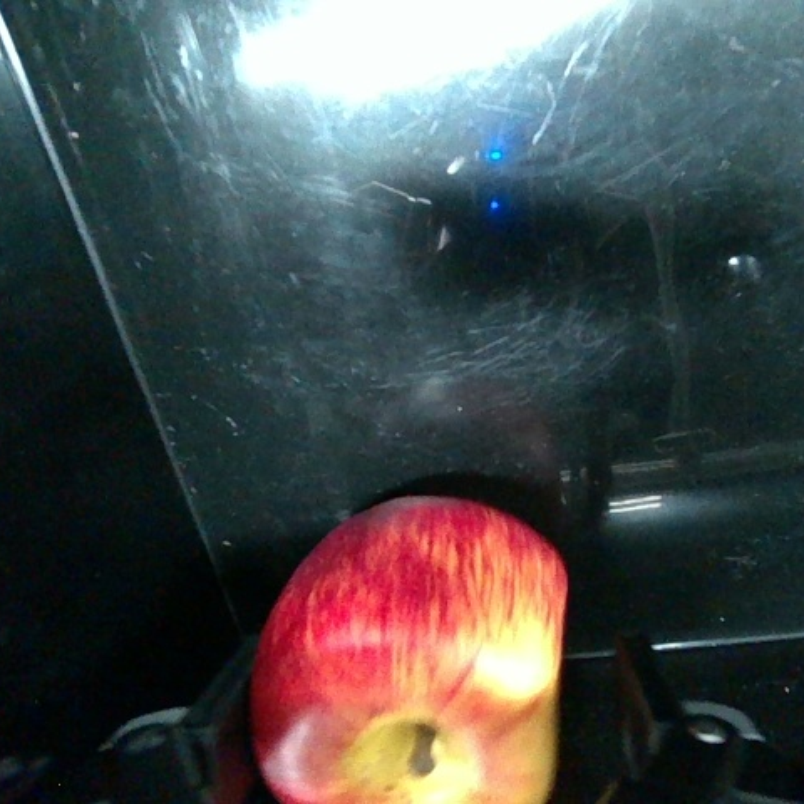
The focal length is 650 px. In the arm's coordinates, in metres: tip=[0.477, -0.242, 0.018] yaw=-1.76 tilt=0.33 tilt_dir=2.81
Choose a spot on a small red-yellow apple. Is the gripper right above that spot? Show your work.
Small red-yellow apple: at (407, 655)
Going straight down, the gripper lands at: (460, 589)
Gap right in the image ~ -0.003 m
Gap up in the image ~ 0.032 m, after correcting for the viewing angle (in raw pixels, the point is below the landing spot)
Image right, in the arm's axes = (cos(yaw), sin(yaw)) = (cos(-1.76), sin(-1.76)) = (-0.188, -0.982)
Image up, in the arm's axes = (-sin(yaw), cos(yaw)) = (0.982, -0.188)
Move = gap right * image right + gap up * image up = -0.003 * (-0.188, -0.982) + 0.032 * (0.982, -0.188) = (0.032, -0.003) m
New position = tip + move = (0.477, -0.242) + (0.032, -0.003) = (0.509, -0.245) m
Length of the move = sqrt(0.032**2 + (-0.003)**2) = 0.032 m
Lined up (within 0.02 m)? 0.032 >= 0.02, so no
